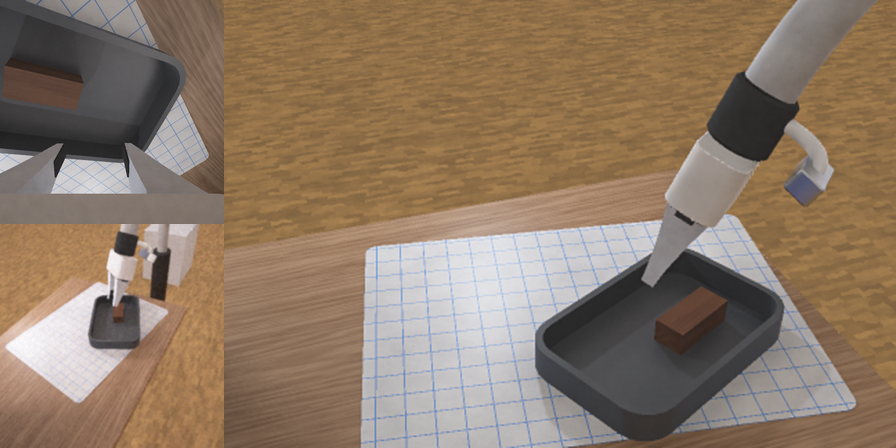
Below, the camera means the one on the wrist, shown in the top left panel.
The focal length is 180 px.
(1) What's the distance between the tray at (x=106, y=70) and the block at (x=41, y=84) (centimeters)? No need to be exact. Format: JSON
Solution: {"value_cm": 8}
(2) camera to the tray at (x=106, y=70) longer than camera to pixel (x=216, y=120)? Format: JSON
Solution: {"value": false}
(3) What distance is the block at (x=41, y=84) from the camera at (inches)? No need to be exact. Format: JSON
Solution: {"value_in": 7}
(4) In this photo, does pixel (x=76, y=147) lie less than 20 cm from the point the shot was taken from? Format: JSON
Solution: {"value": false}
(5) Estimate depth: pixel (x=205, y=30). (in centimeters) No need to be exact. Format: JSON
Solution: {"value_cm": 24}
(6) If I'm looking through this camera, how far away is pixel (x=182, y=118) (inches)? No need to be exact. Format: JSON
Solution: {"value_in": 12}
